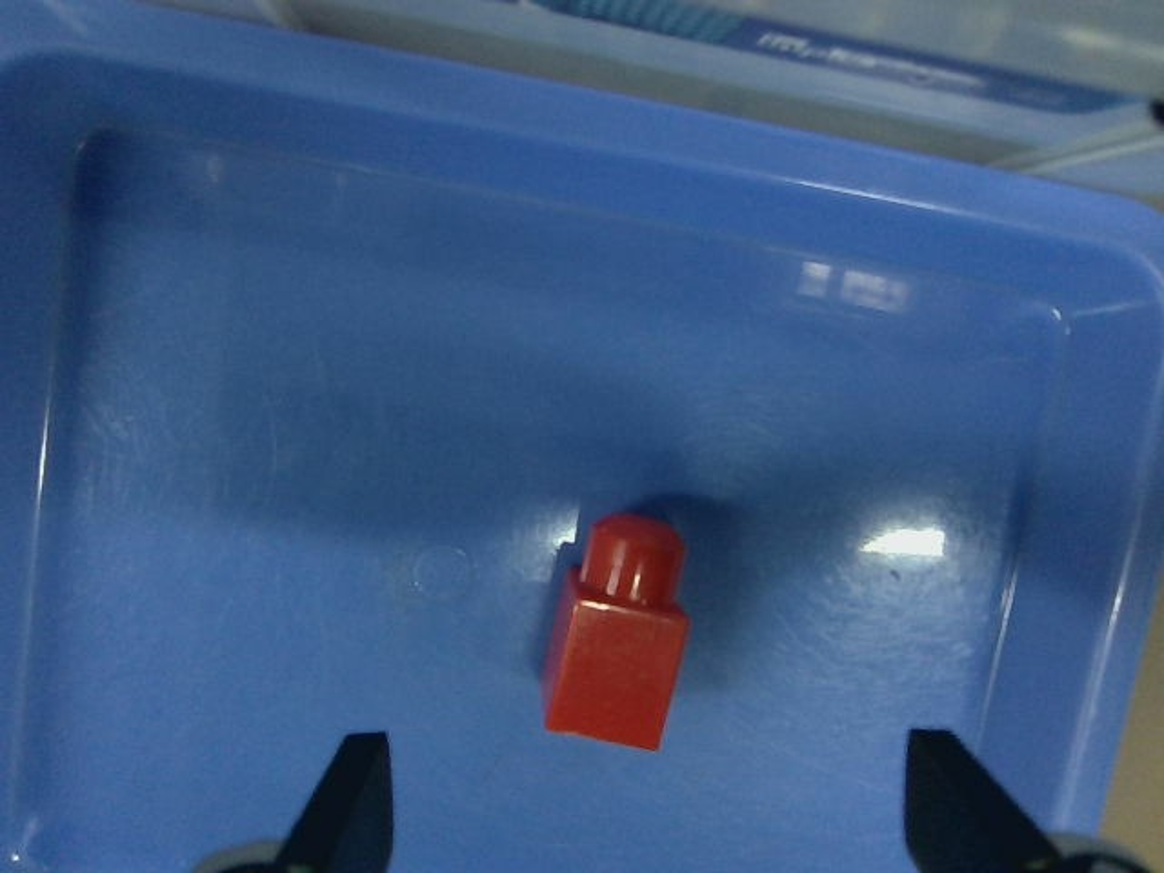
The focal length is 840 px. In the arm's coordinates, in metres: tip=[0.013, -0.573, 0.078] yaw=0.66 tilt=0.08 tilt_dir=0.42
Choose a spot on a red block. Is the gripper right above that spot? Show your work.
Red block: at (621, 628)
Spot straight below the gripper: (618, 639)
Gap right in the picture ≈ 0.001 m
Gap up in the picture ≈ 0.003 m
Picture right, in the arm's axes = (cos(yaw), sin(yaw)) = (cos(0.66), sin(0.66)) = (0.790, 0.613)
Picture up, in the arm's axes = (-sin(yaw), cos(yaw)) = (-0.613, 0.790)
Move = gap right × picture right + gap up × picture up = 0.001 × (0.790, 0.613) + 0.003 × (-0.613, 0.790) = (-0.001, 0.003) m
Goal = tip + move = (0.013, -0.573) + (-0.001, 0.003) = (0.012, -0.570) m
Length of the move = √((-0.001)² + 0.003²) = 0.003 m
Lined up (within 0.02 m)? 0.003 < 0.02, so yes
